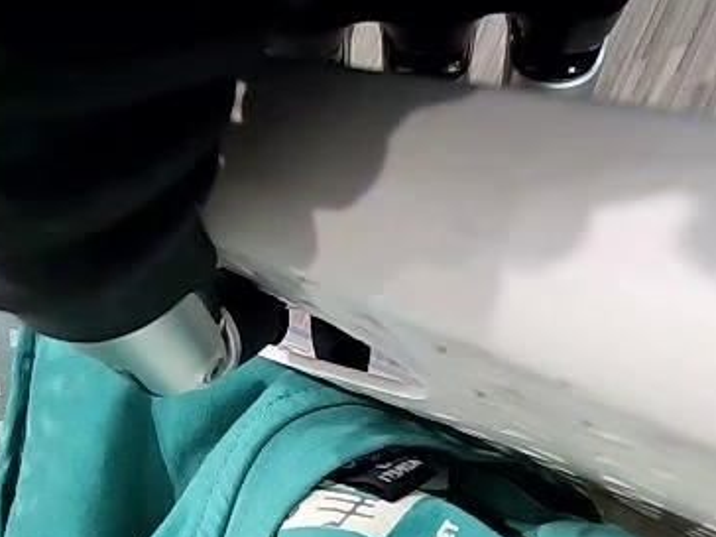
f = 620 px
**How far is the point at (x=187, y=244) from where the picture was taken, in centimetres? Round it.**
8 cm

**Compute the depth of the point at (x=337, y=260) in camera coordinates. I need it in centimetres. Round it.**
8 cm

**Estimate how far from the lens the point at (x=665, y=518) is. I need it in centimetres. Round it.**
11 cm

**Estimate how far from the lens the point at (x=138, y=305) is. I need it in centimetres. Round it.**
8 cm

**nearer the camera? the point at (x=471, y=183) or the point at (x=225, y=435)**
The point at (x=471, y=183)

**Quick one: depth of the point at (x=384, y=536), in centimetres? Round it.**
12 cm

